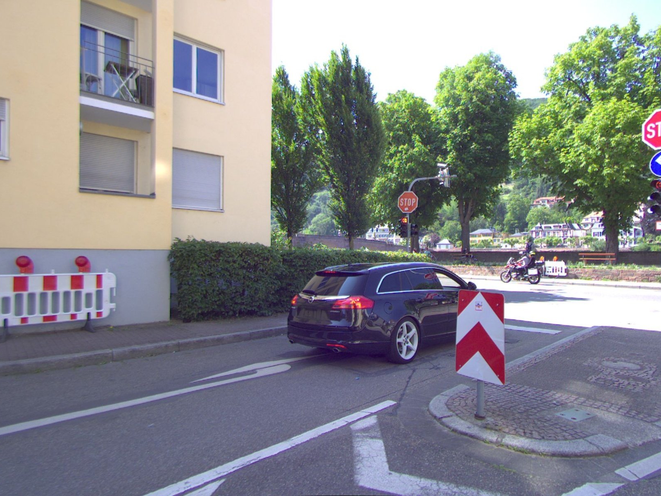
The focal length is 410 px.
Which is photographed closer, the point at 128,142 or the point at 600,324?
the point at 600,324

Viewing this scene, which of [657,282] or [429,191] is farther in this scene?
[429,191]

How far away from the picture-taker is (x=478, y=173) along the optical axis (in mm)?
32515

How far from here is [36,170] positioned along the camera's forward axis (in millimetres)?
7523

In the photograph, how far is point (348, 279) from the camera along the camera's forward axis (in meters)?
5.67

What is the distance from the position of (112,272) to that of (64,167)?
6.73ft

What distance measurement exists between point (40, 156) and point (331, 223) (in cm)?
1258

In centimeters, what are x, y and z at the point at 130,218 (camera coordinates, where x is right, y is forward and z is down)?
(-407, 849, -57)

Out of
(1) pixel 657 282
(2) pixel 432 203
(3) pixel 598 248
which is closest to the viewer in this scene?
(1) pixel 657 282

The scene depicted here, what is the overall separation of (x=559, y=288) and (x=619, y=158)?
36.0ft

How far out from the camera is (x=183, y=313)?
8.74 m

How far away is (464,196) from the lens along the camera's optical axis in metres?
34.7

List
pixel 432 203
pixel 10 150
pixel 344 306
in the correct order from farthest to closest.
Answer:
pixel 432 203
pixel 10 150
pixel 344 306

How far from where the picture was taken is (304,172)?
71.0 ft

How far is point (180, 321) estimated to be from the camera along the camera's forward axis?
8363mm

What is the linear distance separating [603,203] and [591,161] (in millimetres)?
4188

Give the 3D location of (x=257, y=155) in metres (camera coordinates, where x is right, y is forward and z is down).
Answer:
(-2.10, 11.86, -2.56)

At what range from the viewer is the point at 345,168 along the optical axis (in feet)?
59.2

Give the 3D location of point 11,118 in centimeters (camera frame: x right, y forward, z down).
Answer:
(-550, 731, -215)

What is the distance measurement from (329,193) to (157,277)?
11.4 meters

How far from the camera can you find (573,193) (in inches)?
1168

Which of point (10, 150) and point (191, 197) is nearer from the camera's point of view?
point (10, 150)

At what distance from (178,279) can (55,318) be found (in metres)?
2.19
